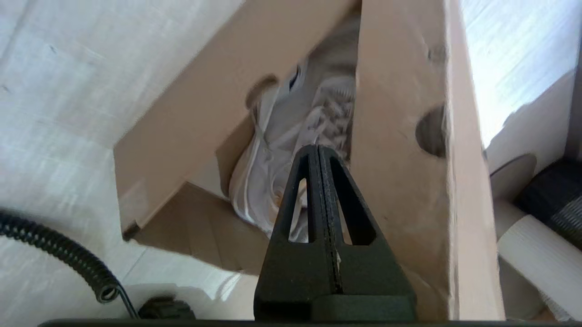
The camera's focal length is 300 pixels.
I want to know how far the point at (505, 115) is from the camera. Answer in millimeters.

Estimated at 611 mm.

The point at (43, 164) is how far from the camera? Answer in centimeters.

Looks like 29.0 cm.

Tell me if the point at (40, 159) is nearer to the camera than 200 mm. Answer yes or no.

No

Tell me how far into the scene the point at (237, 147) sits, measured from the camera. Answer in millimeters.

Estimated at 375 mm.

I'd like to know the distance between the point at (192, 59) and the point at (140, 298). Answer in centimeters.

It's about 39.0 cm.

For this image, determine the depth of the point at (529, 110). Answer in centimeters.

The camera is 64.8 cm from the point at (529, 110).

